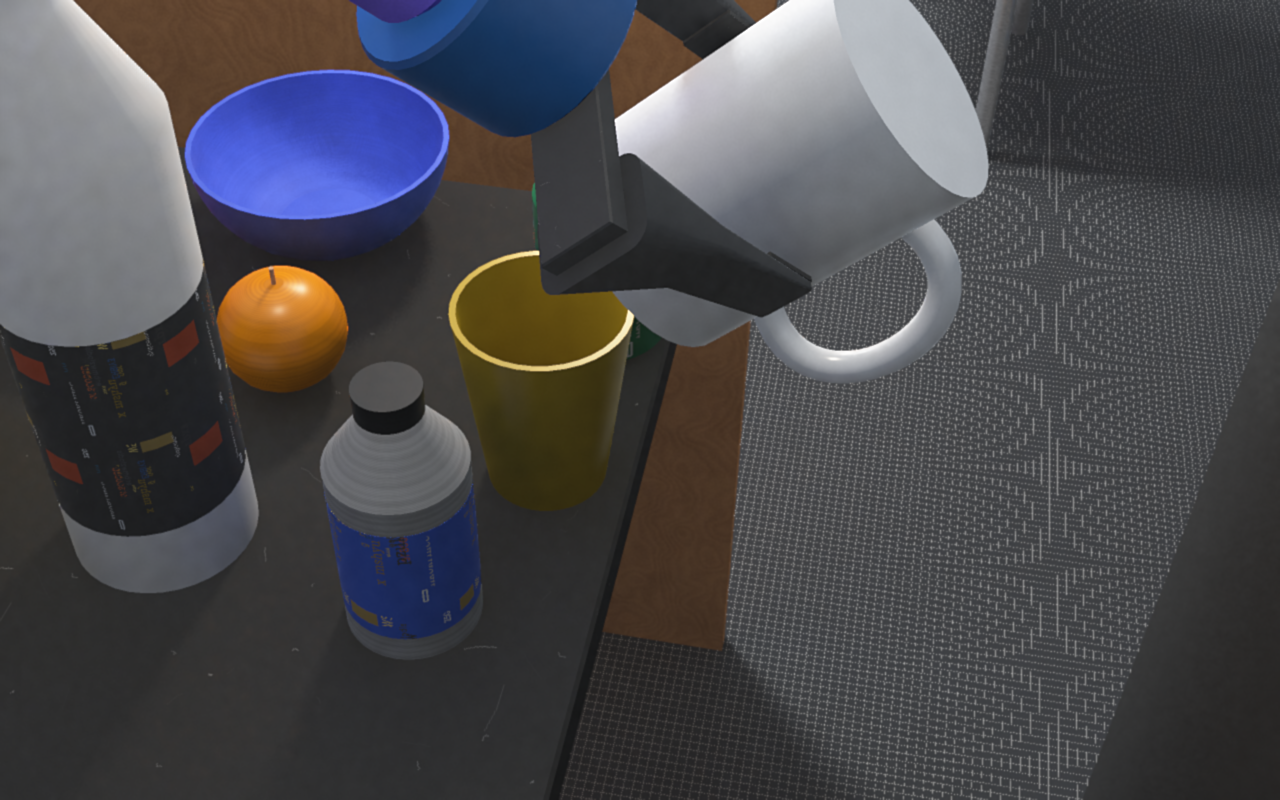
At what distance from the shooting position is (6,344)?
25.64 inches

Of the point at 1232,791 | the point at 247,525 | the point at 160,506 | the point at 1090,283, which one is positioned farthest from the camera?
the point at 1090,283

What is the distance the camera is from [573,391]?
715 millimetres

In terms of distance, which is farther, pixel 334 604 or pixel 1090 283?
pixel 1090 283

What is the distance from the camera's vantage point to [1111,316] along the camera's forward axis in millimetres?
2098

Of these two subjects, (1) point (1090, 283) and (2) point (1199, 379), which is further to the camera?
(1) point (1090, 283)

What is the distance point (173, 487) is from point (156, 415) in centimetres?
4.4

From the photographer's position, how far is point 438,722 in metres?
0.690

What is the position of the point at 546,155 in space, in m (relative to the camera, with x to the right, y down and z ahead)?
(-0.022, -0.058, 0.377)

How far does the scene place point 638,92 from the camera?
1229mm

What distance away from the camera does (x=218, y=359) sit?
69.5 centimetres

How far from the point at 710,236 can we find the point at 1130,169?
2106 mm

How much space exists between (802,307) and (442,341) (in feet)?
4.186

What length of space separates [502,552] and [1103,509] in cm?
124.4

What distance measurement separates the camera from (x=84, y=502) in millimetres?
701

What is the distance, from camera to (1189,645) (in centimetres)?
102.2

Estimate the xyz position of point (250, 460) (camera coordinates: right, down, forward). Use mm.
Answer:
(-199, 31, 804)
